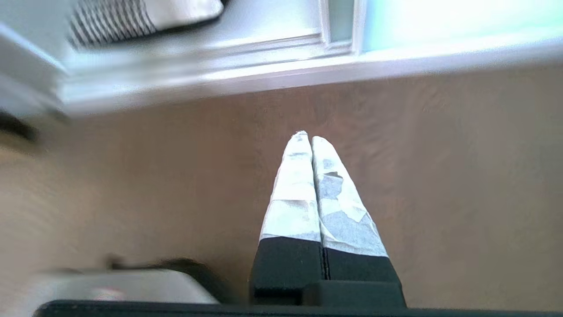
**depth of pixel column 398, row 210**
65.9 cm

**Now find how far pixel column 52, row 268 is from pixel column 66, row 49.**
62.2 cm

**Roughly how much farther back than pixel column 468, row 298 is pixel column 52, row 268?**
15.5 cm

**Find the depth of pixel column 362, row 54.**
67.1 cm

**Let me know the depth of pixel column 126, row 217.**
75.6 cm

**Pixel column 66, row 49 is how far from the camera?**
82.8 cm

